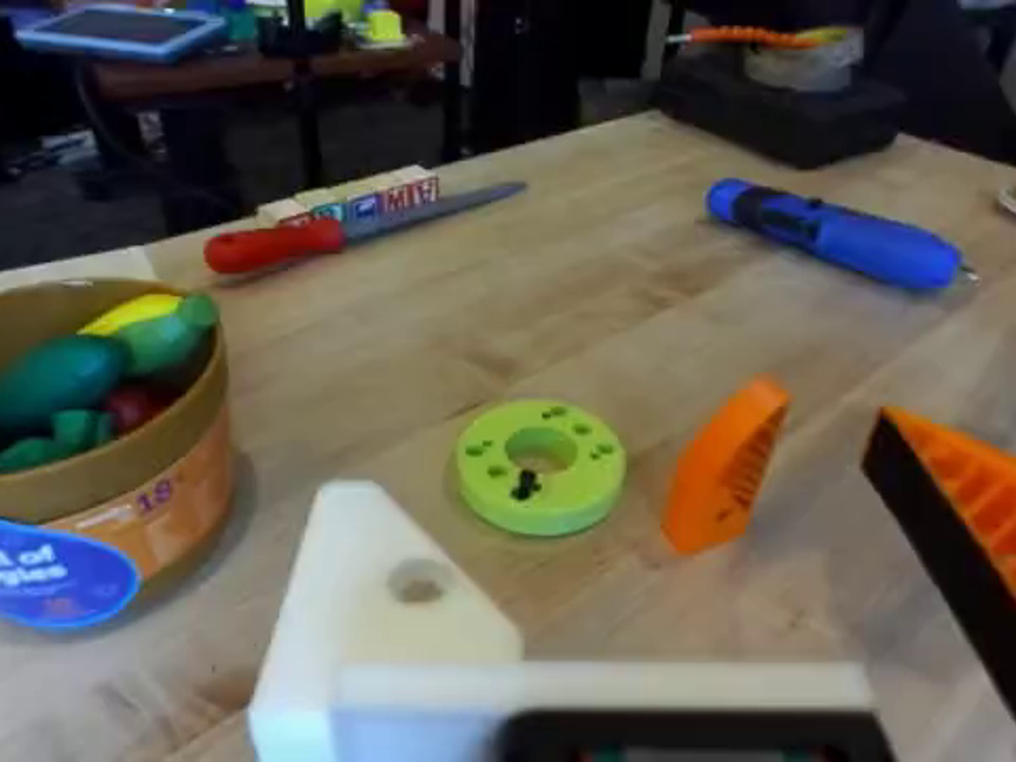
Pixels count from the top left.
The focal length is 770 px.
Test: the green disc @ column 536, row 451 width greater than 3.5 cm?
Yes.

